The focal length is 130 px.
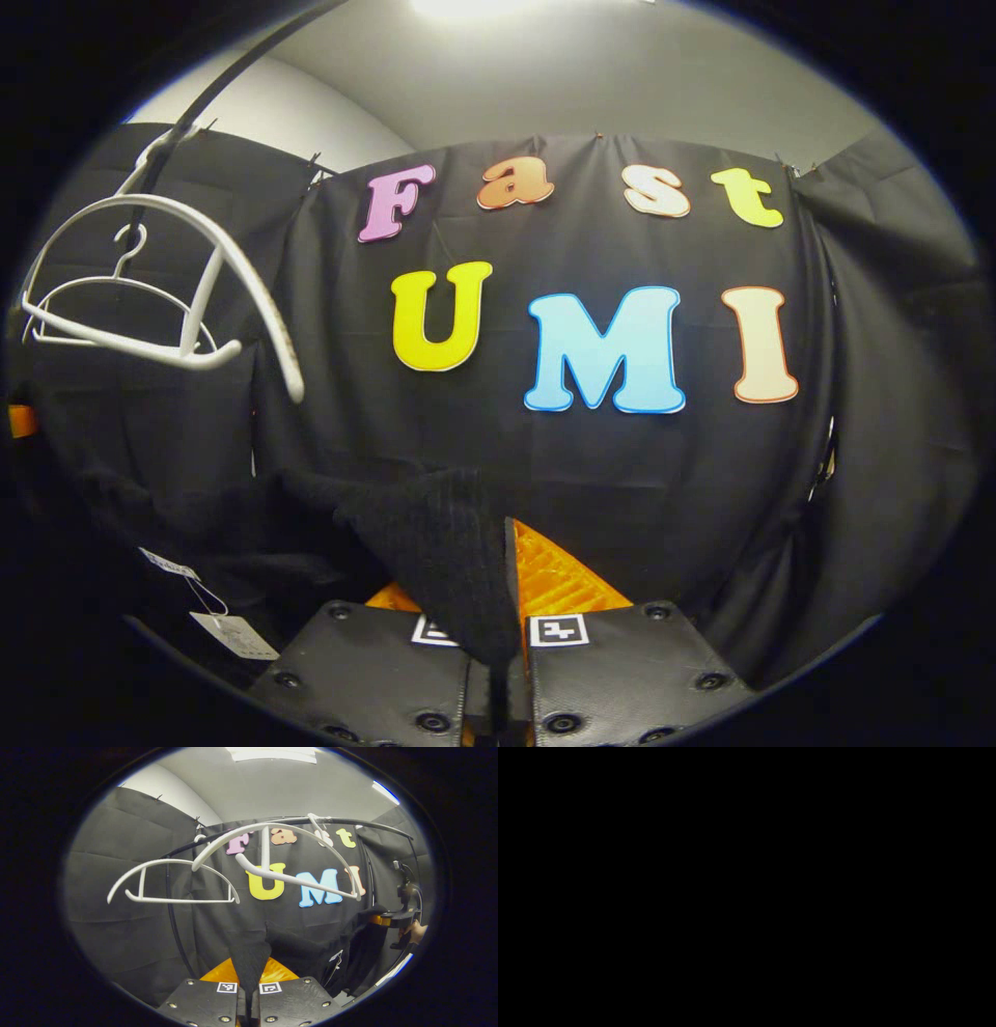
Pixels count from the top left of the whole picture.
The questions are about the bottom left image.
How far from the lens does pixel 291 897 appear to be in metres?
0.881

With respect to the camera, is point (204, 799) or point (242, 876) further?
point (204, 799)

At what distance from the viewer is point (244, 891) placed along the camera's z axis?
973 millimetres

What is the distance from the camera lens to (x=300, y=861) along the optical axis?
0.928m

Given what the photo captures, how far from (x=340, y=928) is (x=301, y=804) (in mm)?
2573

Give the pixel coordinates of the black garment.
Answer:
[249, 957]

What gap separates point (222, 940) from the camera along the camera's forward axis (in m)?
0.922

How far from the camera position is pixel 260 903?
3.029ft

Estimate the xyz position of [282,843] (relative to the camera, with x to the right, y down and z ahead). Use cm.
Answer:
(29.9, -45.8, 99.8)

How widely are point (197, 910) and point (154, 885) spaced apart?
1.505ft

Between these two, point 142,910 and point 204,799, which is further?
point 204,799

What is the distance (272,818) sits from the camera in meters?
1.061

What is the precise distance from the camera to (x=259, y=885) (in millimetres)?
955

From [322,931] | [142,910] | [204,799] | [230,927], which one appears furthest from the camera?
[204,799]

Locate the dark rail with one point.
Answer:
(350, 823)

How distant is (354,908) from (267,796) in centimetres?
241.4

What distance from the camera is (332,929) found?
0.714 metres

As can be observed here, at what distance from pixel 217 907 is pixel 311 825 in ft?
3.997

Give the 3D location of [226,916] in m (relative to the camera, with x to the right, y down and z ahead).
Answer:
(-0.172, 0.250, 0.959)
